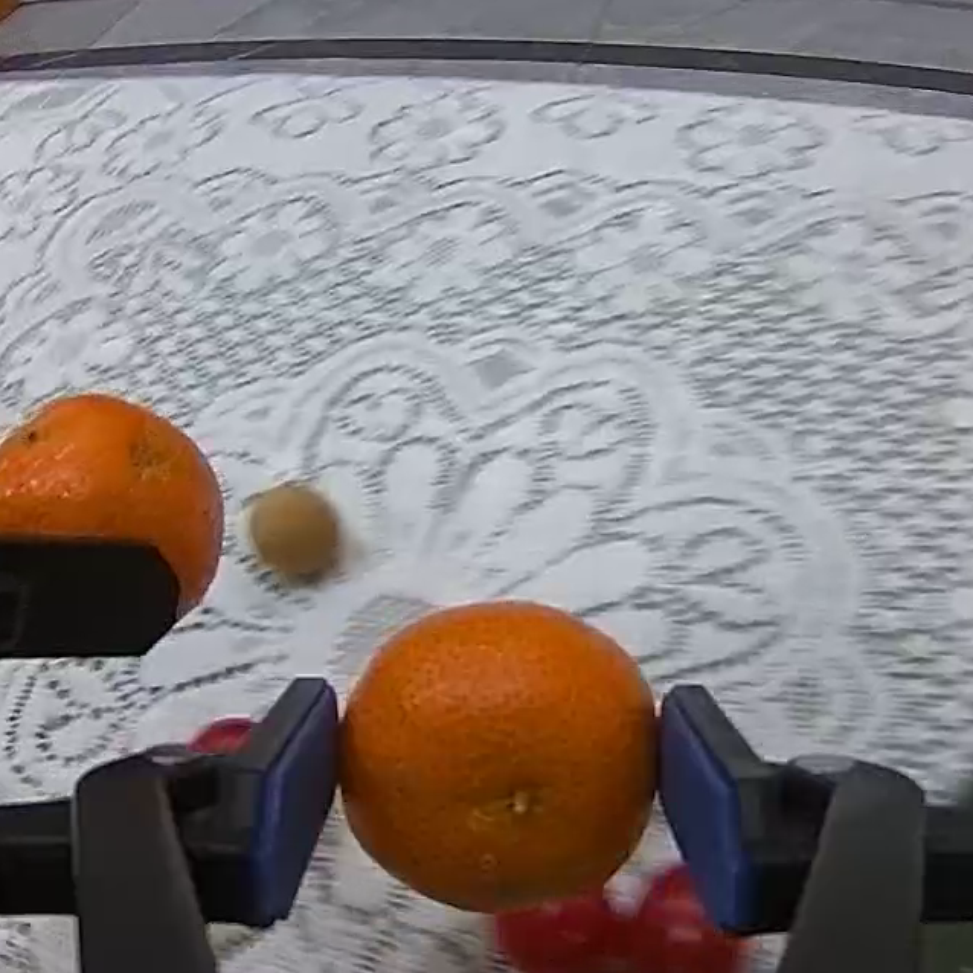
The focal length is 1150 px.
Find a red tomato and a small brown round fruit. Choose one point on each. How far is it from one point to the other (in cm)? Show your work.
Red tomato: at (574, 943), depth ~ 22.9 cm
Small brown round fruit: at (293, 529), depth ~ 32.3 cm
Gap across the image ~ 11.1 cm
Depth gap = 32.3 - 22.9 = 9.4 cm
Distance = sqrt(gap across the image**2 + depth gap**2) = sqrt(11.1**2 + 9.4**2) = 14.5 cm
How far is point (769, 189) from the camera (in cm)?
43.8
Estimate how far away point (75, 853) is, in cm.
8.0
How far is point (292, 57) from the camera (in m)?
1.501
